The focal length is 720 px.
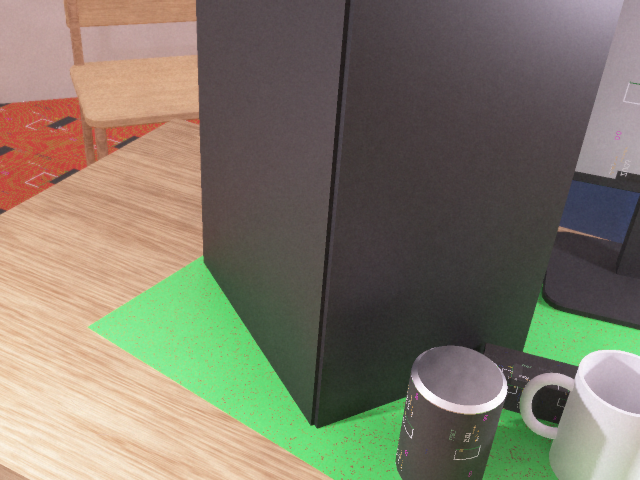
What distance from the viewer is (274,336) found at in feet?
2.239

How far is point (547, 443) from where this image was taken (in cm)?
64.7

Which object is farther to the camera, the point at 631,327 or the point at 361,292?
the point at 631,327

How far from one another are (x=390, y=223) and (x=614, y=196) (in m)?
0.731

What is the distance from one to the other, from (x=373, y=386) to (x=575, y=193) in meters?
0.677

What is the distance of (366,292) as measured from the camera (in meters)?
0.581

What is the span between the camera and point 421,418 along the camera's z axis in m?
0.549

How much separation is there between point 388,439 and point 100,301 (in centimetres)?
34.7

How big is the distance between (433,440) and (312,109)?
0.870ft

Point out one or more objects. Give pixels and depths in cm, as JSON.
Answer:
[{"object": "mug", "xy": [592, 422], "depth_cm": 56.4}]

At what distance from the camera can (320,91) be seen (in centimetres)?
49.7

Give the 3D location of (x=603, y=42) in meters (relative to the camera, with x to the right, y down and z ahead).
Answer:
(0.221, -0.154, 0.562)

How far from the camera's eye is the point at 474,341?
690 mm

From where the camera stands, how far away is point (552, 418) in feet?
2.182

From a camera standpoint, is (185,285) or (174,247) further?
(174,247)

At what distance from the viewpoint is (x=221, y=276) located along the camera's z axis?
79.5 cm

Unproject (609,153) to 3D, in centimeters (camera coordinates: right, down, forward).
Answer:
(31.6, -9.4, 78.5)

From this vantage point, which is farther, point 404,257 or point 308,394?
point 308,394
